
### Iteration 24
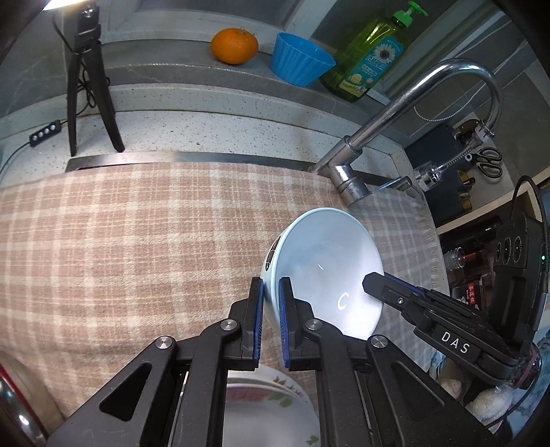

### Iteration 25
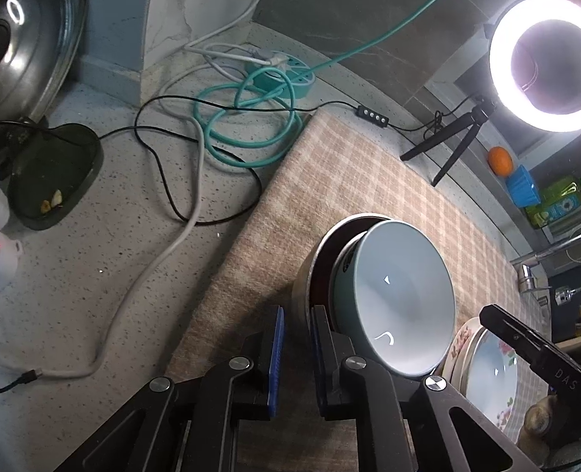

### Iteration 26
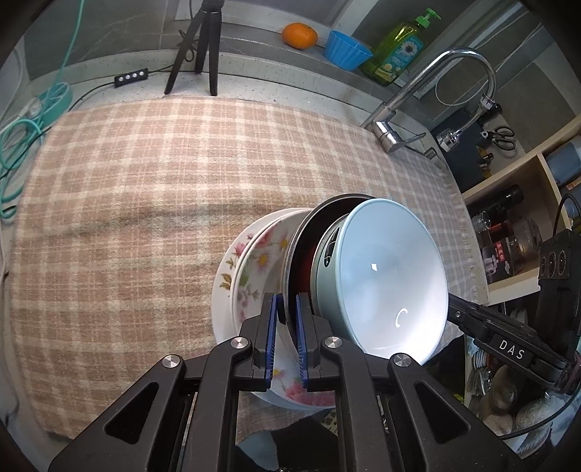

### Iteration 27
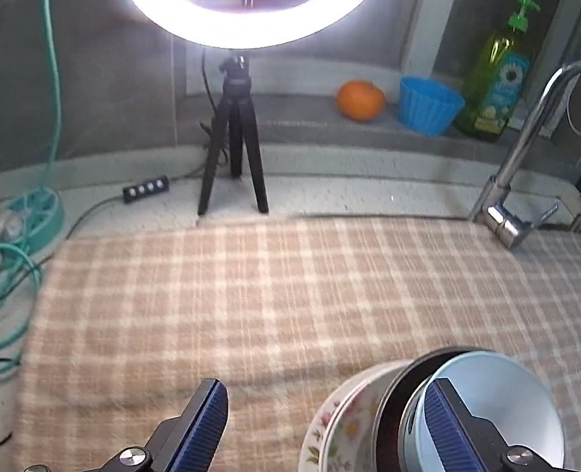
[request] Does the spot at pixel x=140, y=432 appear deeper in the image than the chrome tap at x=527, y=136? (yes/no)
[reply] No.
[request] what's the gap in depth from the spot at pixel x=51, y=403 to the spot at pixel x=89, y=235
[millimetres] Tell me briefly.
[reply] About 190 millimeters.
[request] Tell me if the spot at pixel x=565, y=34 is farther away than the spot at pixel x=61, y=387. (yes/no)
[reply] Yes.
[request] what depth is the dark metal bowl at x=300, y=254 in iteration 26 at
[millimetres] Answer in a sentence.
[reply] It's about 132 millimeters away.
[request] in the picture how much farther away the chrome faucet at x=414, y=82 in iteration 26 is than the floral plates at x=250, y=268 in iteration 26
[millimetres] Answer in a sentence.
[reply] The chrome faucet at x=414, y=82 in iteration 26 is farther by 110 millimeters.
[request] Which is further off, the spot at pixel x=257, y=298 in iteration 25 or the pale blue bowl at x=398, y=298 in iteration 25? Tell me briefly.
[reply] the spot at pixel x=257, y=298 in iteration 25
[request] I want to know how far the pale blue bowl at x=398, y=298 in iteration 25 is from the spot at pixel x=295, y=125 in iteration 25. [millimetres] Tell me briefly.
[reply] ~277 millimeters
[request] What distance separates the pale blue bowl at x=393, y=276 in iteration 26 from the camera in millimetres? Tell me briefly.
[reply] Roughly 142 millimeters from the viewpoint.
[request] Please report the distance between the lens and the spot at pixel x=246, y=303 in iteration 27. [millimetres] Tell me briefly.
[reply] Maybe 345 millimeters.
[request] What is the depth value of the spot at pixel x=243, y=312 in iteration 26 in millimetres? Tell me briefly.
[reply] 151 millimeters from the camera.
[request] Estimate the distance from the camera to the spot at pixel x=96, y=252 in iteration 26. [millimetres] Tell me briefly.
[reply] 156 millimeters or so.
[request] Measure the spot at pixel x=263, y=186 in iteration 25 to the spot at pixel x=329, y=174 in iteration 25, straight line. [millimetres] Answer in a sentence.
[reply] They're about 79 millimeters apart.
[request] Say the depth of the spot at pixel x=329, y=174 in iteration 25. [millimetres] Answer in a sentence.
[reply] The spot at pixel x=329, y=174 in iteration 25 sits about 296 millimeters away.
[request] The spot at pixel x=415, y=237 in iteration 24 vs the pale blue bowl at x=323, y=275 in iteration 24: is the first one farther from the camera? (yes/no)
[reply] Yes.
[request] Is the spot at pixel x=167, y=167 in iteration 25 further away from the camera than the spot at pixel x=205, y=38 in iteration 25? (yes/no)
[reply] No.
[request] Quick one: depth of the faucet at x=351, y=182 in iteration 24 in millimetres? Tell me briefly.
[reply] Estimated at 284 millimeters.
